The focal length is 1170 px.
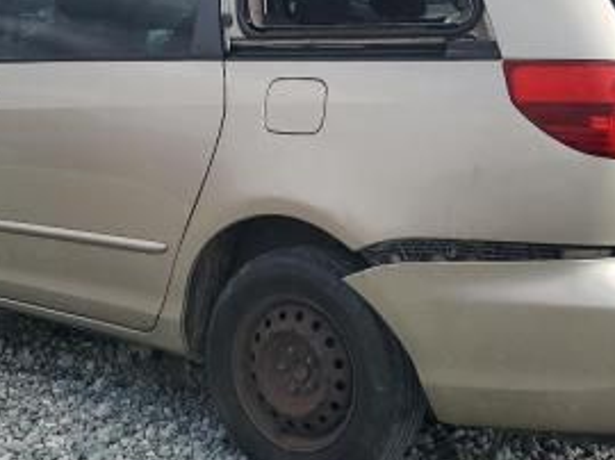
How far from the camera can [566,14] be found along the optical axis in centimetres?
296

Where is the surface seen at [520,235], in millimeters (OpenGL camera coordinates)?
(535, -14, -2971)

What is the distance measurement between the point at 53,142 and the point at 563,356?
6.02 feet

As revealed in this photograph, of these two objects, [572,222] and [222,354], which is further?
[222,354]

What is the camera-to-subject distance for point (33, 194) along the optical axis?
397cm

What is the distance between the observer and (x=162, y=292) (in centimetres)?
370

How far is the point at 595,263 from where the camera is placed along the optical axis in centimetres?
293

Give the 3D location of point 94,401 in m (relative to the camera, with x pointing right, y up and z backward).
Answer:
(-0.76, -0.61, -4.18)

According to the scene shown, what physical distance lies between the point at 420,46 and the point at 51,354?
224 centimetres

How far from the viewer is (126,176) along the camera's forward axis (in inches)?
145

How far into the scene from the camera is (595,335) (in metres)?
2.93

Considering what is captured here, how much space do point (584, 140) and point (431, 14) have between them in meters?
0.61

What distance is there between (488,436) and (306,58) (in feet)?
4.71

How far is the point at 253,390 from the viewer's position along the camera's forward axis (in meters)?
3.54

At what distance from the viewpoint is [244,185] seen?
3.38 meters

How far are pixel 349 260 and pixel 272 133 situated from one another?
0.42 metres

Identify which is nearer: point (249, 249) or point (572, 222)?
point (572, 222)

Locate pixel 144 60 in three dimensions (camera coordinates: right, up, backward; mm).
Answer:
(-516, 537, -3691)

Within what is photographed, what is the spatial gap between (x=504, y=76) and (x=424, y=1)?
0.44 m

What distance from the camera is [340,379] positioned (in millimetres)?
3350

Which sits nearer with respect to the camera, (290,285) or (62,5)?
(290,285)
